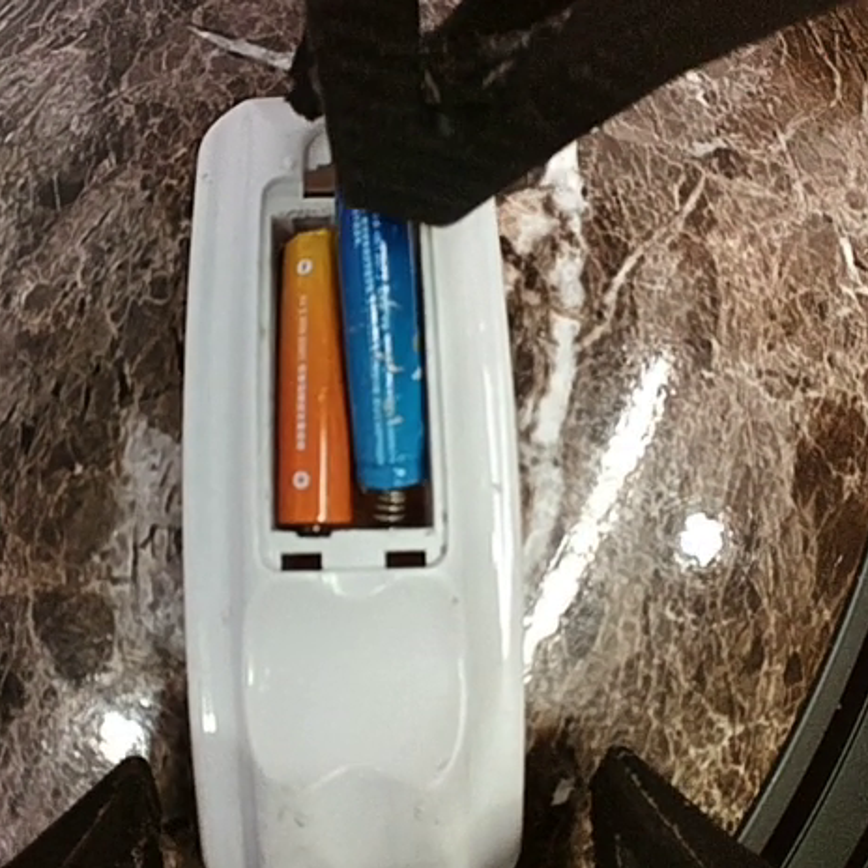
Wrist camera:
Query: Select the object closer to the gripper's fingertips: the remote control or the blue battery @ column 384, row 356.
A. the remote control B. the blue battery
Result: A
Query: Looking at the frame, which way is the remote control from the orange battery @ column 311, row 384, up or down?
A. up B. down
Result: B
